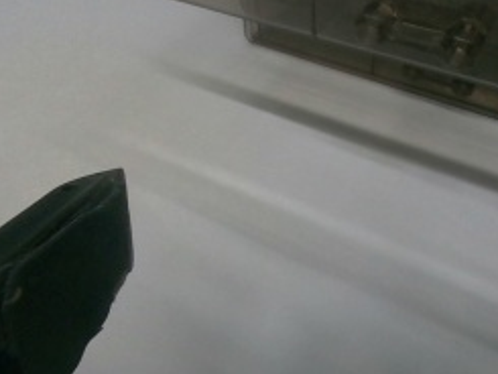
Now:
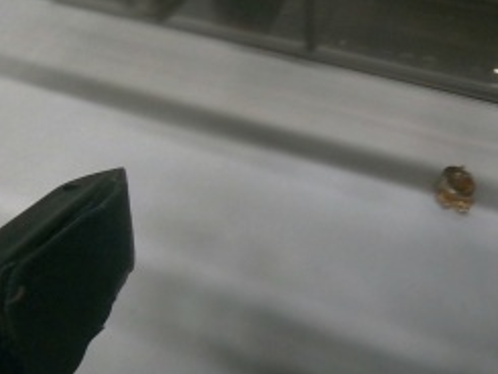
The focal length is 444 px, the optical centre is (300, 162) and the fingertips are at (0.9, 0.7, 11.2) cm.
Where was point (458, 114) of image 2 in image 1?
out of view
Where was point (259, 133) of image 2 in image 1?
[423, 157]
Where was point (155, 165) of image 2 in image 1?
[345, 171]
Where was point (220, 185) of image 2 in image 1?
[398, 192]
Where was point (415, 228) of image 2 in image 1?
out of view
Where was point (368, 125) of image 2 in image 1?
out of view
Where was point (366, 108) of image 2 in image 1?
out of view
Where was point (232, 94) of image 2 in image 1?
[398, 126]
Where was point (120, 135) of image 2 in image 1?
[317, 147]
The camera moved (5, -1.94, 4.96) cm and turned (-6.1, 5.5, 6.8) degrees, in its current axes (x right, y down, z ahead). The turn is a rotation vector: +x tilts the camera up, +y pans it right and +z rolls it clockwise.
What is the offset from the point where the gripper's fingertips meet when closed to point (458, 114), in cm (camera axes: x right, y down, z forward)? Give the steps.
In image 1: out of view, so can't triangulate
Estimated depth ~ 16.2 cm
Right of the camera = (x - centre x) * depth / focal length = (458 - 300) * 16.2 / 444 = 5.8 cm
Down from the camera = (y - centre y) * depth / focal length = (114 - 162) * 16.2 / 444 = -1.8 cm
Offset = (right, down, depth) - fingertips = (5.8, -1.8, 16.2) - (0.9, 0.7, 11.2) = (4.9, -2.5, 5.0) cm
Is that point where the fingertips would close? no
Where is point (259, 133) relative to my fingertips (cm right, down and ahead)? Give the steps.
In image 1: (423, 157)
Lens distortion: small
Without the rotation = (423, 157) rotated by (6.1, -5.5, -6.8) degrees = (375, 98)
Disparity in x = 375 - 259 = 116 px
Pixels from centre = 375 - 300 = 75 px
Depth = (focal length * move right - pixels from centre * move ahead) / disparity = (444 * 5 - 75 * 4.96) / 116 = (2220 - 372) / 116 = 1848 / 116 = 15.9 cm
Right of the camera = (x - centre x) * depth / focal length = (259 - 300) * 15.9 / 444 = -1.5 cm
Down from the camera = (y - centre y) * depth / focal length = (133 - 162) * 15.9 / 444 = -1.0 cm
Offset = (right, down, depth) - fingertips = (-1.5, -1.0, 15.9) - (0.9, 0.7, 11.2) = (-2.4, -1.7, 4.7) cm
Is that point where the fingertips would close? no
